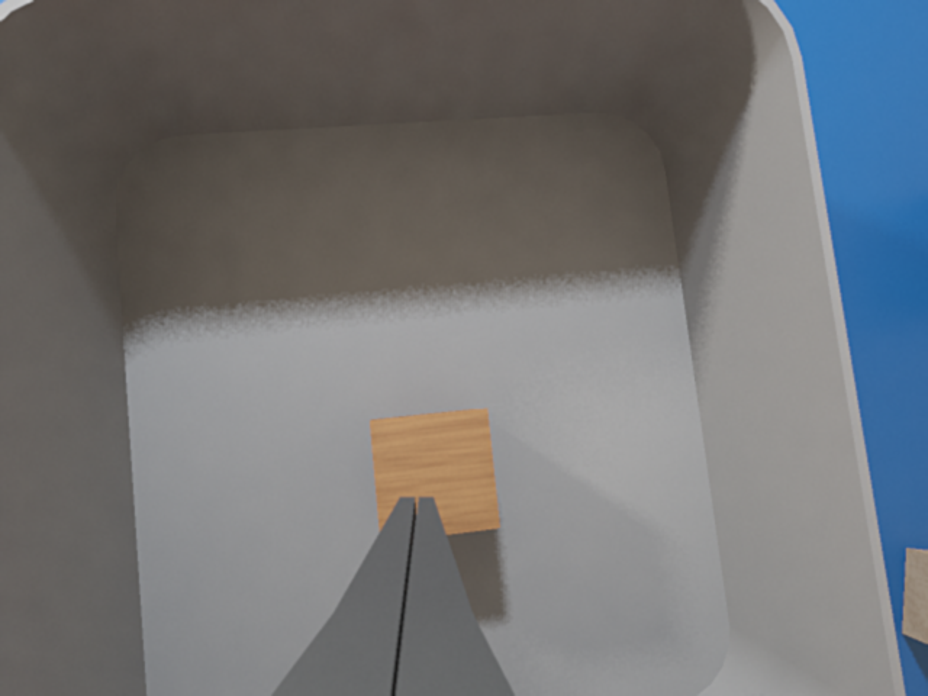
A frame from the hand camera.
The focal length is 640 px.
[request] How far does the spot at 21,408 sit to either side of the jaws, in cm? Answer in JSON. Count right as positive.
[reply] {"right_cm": -8.8}
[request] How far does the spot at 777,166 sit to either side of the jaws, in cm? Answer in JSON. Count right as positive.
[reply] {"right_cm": 9.3}
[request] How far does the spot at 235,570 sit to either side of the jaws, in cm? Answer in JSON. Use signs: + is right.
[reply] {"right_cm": -6.1}
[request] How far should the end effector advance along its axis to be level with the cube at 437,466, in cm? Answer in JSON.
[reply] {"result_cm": 3.1}
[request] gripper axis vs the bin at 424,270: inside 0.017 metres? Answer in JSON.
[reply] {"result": false}
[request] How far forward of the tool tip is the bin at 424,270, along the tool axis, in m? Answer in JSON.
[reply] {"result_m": 0.092}
